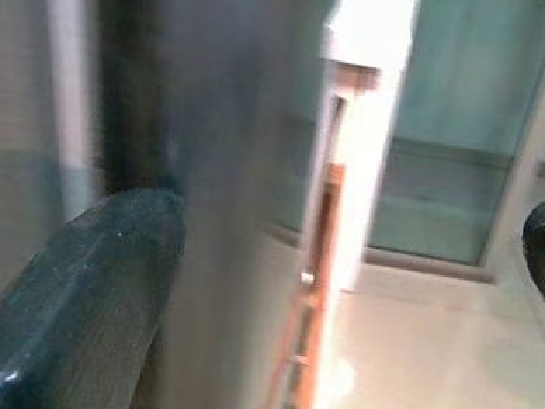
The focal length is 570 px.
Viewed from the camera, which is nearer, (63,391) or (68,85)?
(63,391)

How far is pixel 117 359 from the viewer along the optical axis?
0.250 ft

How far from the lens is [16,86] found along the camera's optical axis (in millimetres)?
95

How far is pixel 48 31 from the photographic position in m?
0.089

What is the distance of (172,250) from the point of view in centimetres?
9.3

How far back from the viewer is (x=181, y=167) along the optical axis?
0.108m

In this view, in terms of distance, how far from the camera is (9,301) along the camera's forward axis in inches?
2.62

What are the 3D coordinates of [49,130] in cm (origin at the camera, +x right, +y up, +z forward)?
(-3.7, 1.3, 9.8)

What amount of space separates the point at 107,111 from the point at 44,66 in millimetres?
12

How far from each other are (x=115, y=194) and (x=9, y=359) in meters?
0.036

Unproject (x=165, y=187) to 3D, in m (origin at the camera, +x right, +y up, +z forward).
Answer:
(-0.019, 0.003, 0.106)

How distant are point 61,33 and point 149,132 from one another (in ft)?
0.070

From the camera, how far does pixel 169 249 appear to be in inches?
3.62

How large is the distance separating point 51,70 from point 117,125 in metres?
0.013

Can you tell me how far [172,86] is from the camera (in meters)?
0.098

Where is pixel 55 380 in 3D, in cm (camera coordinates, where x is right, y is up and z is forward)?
(-2.3, -1.8, 6.4)

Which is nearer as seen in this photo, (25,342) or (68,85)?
(25,342)

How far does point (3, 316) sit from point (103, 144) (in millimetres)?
41

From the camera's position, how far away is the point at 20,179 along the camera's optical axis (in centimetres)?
10.4
